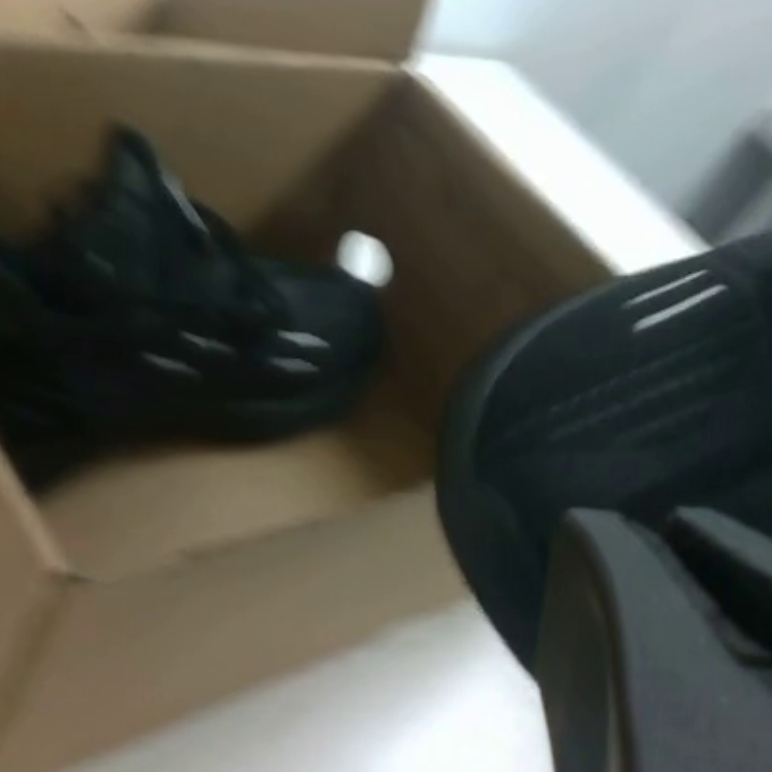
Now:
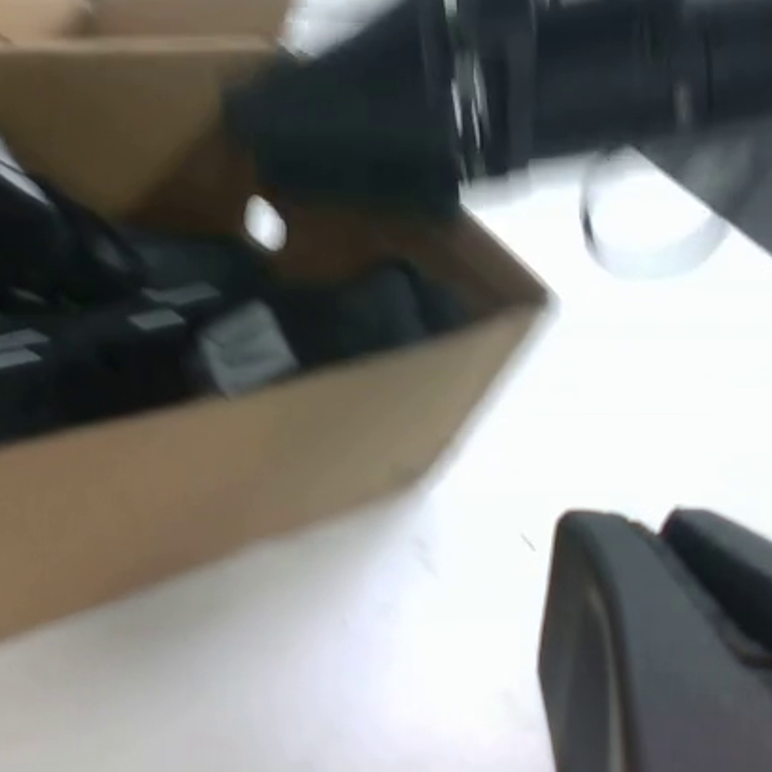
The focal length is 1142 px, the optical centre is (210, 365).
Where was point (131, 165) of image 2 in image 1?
[250, 186]
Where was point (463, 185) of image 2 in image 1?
moved
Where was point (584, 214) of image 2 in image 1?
hidden
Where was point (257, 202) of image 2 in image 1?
[374, 239]
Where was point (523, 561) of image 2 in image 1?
hidden
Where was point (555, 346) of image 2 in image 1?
hidden
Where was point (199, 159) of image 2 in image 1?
[319, 187]
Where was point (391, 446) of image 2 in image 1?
hidden
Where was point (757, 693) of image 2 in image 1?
on the gripper
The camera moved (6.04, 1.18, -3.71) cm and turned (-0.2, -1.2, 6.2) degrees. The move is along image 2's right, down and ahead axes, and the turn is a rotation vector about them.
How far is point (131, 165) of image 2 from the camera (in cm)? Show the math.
Same point in image 1: (250, 186)
Lens distortion: small
With the camera's turn undone = (250, 186) rotated by (0.2, 1.2, -6.2) degrees = (254, 177)
Disparity in x = 254 - 131 = 123 px
Pixels from centre = 254 - 210 = 44 px
Depth = (focal length * move right - pixels from centre * move ahead) / disparity = (1142 * 6.04 - 44 * (-3.71)) / 123 = (6897.68 - (-163.24)) / 123 = 7060.92 / 123 = 57.4 cm
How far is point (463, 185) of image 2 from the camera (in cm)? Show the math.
Same point in image 1: it moved, so can't triangulate
Depth by eye ~ 35.5 cm
